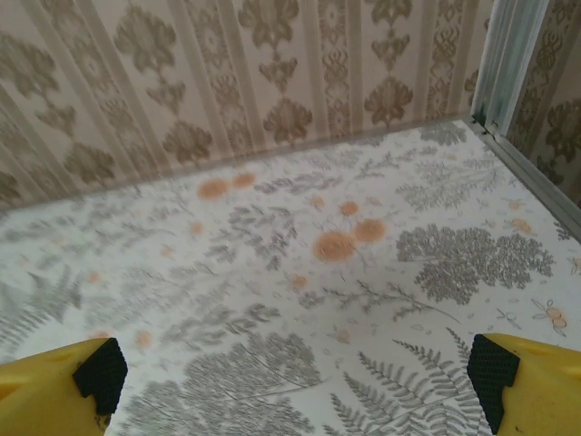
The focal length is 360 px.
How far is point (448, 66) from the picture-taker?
467mm

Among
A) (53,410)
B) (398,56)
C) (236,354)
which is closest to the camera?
(53,410)

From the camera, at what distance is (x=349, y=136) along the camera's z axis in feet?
1.625

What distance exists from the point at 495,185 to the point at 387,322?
20.6 centimetres

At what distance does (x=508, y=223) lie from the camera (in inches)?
13.46

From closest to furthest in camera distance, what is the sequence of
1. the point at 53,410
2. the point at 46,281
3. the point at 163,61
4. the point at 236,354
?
the point at 53,410 < the point at 236,354 < the point at 46,281 < the point at 163,61

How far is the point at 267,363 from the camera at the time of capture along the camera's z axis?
280 mm

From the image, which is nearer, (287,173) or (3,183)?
(287,173)

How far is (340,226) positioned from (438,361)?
15.8cm

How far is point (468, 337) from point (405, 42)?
13.91 inches

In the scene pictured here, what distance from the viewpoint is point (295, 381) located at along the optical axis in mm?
268

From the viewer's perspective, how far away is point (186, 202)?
0.437m

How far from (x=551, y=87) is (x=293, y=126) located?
1.026 ft

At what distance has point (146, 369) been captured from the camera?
292mm

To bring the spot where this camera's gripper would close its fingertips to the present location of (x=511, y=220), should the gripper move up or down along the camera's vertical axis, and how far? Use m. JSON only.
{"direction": "up", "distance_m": 0.033}

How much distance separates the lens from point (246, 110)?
467mm

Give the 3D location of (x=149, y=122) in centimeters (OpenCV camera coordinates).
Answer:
(-18.7, -12.4, 45.8)

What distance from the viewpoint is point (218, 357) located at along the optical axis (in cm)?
29.0

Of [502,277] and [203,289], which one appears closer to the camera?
[502,277]

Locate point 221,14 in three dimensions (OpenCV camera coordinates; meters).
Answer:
(-0.079, -0.224, 0.389)

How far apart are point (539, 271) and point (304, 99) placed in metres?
0.328

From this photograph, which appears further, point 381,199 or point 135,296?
point 381,199

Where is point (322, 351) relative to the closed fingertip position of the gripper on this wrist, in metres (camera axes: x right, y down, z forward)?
(0.022, 0.070, 0.188)

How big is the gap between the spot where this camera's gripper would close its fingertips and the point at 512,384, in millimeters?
50

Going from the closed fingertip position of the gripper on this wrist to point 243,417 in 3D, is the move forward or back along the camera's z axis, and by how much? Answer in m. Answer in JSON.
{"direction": "forward", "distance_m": 0.162}

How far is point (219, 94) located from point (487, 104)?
364mm

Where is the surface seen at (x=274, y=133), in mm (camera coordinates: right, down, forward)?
(-26, -117, 496)
